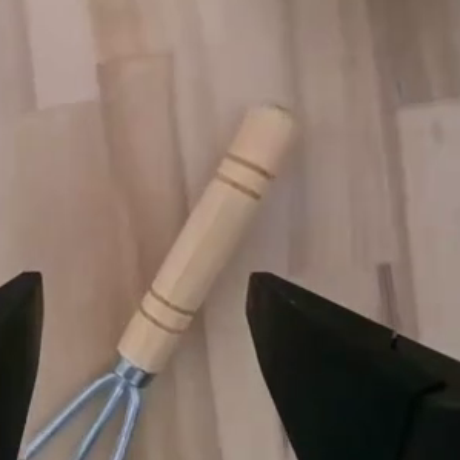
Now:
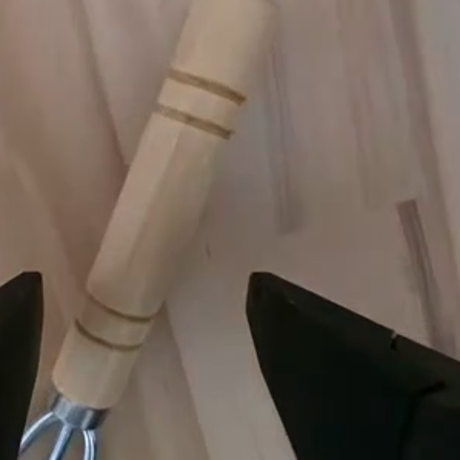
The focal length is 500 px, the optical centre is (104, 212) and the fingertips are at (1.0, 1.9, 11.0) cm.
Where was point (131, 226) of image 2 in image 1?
[188, 248]
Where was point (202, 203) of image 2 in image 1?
[237, 241]
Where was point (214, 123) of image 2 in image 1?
[250, 189]
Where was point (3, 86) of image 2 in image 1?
[115, 146]
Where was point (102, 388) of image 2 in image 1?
[151, 357]
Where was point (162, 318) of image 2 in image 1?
[200, 316]
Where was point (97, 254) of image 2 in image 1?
[162, 263]
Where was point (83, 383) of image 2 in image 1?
[139, 351]
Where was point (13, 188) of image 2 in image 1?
[110, 213]
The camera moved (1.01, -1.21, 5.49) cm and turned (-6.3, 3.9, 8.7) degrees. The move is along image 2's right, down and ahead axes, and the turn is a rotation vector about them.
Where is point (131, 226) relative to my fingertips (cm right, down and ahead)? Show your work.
Match in image 1: (188, 248)
Lens distortion: small
Corrected for the turn = (188, 248) rotated by (6.3, -3.9, -8.7) degrees = (154, 183)
Shift in y = 183 − 226 = -43 px
Pixels from centre = 183 − 212 = -29 px
Depth = (focal length × move down − pixels from centre × move ahead) / shift = (500 × (-1.21) − (-29) × 5.49) / (-43) = (-605 − (-159.21)) / (-43) = -445.79 / (-43) = 10.4 cm
Right of the camera = (x − centre x) × depth / focal length = (131 − 104) × 10.4 / 500 = 0.6 cm
Down from the camera = (y − centre y) × depth / focal length = (226 − 212) × 10.4 / 500 = 0.3 cm
From the fingertips = (right, down, depth) − fingertips = (0.6, 0.3, 10.4) − (1.0, 1.9, 11.0) = (-0.4, -1.6, -0.6) cm
If I closed now, would that point be between the fingertips? maybe
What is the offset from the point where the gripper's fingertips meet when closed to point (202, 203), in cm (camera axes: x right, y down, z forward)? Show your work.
Match in image 1: (237, 241)
Lens distortion: small
Corrected for the turn = (237, 241) rotated by (6.3, -3.9, -8.7) degrees = (200, 169)
Shift in y = 169 − 203 = -34 px
Pixels from centre = 169 − 212 = -43 px
Depth = (focal length × move down − pixels from centre × move ahead) / shift = (500 × (-1.21) − (-43) × 5.49) / (-34) = (-605 − (-236.07)) / (-34) = -368.93 / (-34) = 10.9 cm
Right of the camera = (x − centre x) × depth / focal length = (202 − 104) × 10.9 / 500 = 2.1 cm
Down from the camera = (y − centre y) × depth / focal length = (203 − 212) × 10.9 / 500 = -0.2 cm
From the fingertips = (right, down, depth) − fingertips = (2.1, -0.2, 10.9) − (1.0, 1.9, 11.0) = (1.1, -2.1, -0.1) cm
If I closed now, would that point be between the fingertips? no
